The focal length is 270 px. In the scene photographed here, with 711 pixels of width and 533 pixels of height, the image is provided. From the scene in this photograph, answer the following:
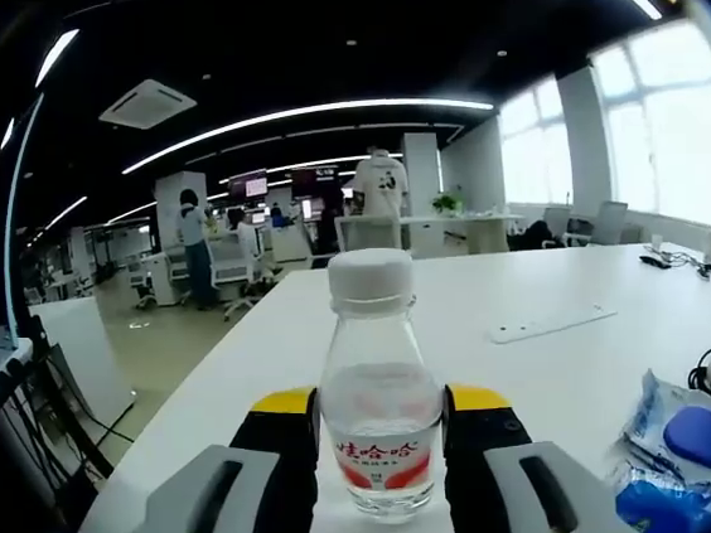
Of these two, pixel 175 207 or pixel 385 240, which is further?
pixel 175 207

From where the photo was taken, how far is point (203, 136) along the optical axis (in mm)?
3578

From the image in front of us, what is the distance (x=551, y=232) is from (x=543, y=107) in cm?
198.6

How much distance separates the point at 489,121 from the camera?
4037 mm

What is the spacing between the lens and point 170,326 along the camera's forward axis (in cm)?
245.5

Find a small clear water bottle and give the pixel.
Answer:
(380, 387)

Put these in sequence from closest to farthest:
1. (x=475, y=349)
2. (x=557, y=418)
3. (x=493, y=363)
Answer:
(x=557, y=418), (x=493, y=363), (x=475, y=349)

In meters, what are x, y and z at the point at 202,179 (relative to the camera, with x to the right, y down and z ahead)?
(-3.512, -1.992, 5.131)

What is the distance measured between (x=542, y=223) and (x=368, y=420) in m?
2.75

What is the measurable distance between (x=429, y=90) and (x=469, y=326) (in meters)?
4.43

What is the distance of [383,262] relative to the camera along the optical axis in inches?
3.66

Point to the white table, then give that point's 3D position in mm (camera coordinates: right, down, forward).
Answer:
[572,381], at (248, 131, 208)

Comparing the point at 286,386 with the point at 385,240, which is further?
the point at 385,240

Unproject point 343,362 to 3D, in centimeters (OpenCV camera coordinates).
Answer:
(-0.5, 3.6, 9.6)

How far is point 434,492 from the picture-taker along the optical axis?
138mm

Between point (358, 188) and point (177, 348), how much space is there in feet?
7.59

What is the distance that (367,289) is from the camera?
9.3 cm

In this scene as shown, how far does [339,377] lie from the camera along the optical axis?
9.6cm

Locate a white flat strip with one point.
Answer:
[552,325]

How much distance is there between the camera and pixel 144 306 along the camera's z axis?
3.24m
